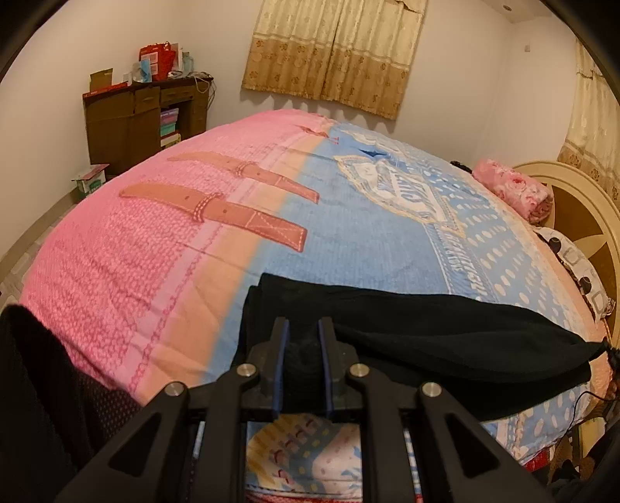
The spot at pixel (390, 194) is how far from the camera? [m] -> 0.472 m
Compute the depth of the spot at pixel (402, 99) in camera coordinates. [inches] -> 66.4 in
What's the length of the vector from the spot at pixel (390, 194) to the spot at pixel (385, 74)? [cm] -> 195.6 cm
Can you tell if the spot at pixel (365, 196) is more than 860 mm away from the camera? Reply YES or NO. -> NO
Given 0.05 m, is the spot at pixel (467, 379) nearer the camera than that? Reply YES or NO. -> NO
